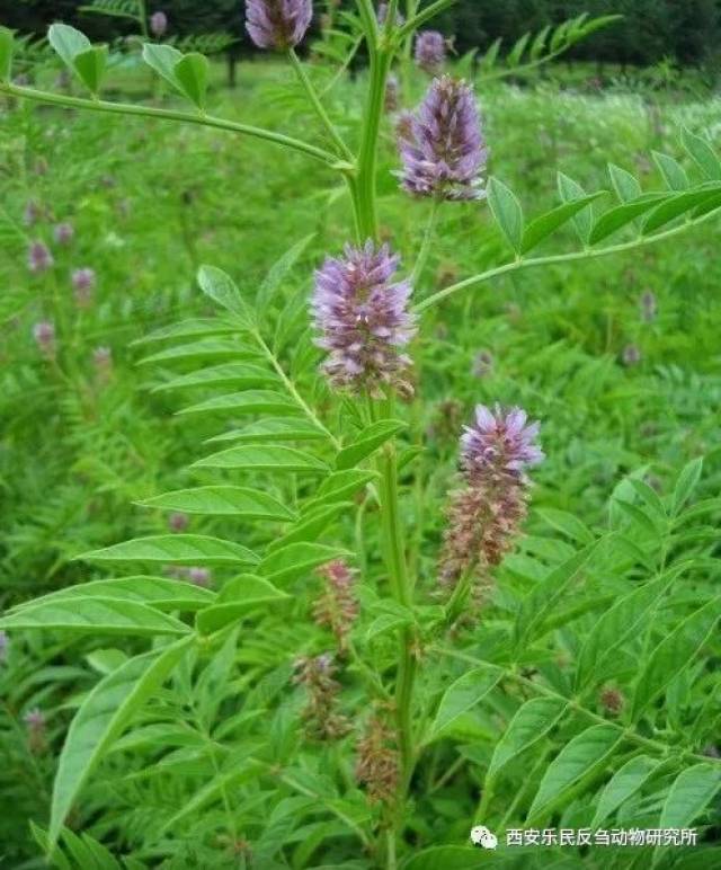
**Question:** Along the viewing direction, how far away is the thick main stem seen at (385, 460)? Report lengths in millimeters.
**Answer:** 441 millimeters, roughly.

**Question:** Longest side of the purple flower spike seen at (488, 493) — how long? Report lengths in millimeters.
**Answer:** I'd put the purple flower spike seen at (488, 493) at 55 millimeters.

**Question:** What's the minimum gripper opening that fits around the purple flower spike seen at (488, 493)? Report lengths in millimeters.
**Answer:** That'd be about 20 millimeters.

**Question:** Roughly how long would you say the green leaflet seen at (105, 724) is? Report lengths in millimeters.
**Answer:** Roughly 49 millimeters at its longest.

